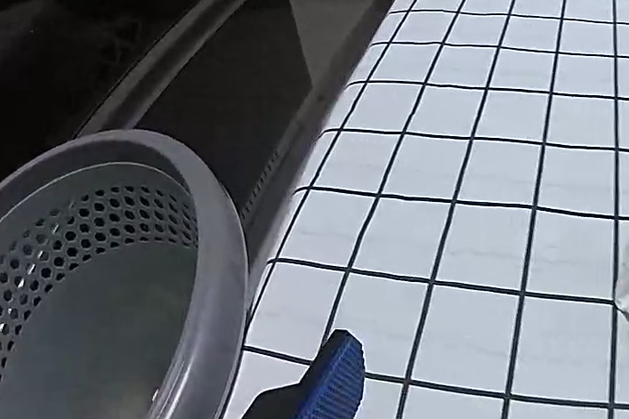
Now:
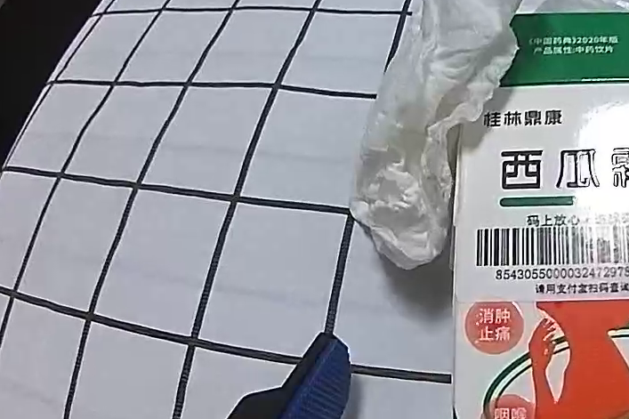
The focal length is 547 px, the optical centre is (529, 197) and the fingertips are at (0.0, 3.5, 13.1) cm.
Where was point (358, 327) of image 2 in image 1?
[623, 380]
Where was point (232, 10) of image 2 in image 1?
[472, 139]
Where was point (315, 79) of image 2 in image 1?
[562, 203]
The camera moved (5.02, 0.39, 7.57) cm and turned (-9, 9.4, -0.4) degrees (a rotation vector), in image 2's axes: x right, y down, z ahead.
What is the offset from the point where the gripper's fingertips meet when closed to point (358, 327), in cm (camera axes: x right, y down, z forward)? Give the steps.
In image 1: (623, 380)
Lens distortion: too large to triangulate
Estimated depth ≈ 13.6 cm
Right of the camera ≈ -4.5 cm
Down from the camera ≈ 3.4 cm
Offset = (right, down, depth) − fingertips = (-4.5, 3.4, 13.6) − (0.0, 3.5, 13.1) = (-4.5, -0.1, 0.5) cm
Would the fingertips close on that exact spot? maybe
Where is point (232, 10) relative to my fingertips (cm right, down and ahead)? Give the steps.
In image 1: (472, 139)
Lens distortion: too large to triangulate
Estimated depth ≈ 20.0 cm
Right of the camera ≈ -12.8 cm
Down from the camera ≈ -8.1 cm
Offset = (right, down, depth) − fingertips = (-12.8, -8.1, 20.0) − (0.0, 3.5, 13.1) = (-12.8, -11.6, 6.9) cm
Would the fingertips close on that exact spot? no
